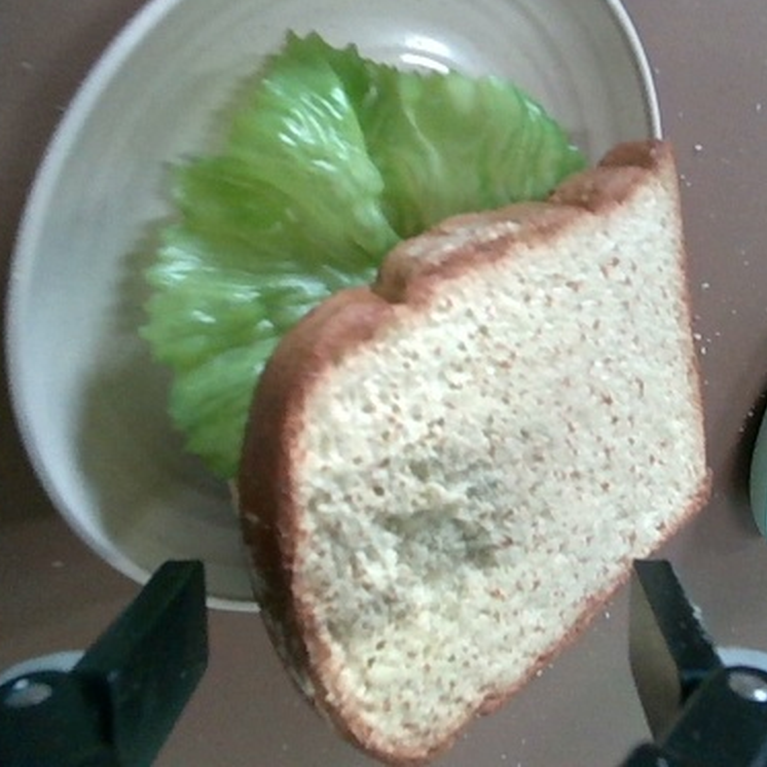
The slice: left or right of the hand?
right

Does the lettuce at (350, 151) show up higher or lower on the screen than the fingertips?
higher

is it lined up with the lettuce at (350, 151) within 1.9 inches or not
nope

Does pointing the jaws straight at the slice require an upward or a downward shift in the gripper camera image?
up

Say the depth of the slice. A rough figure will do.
7 inches

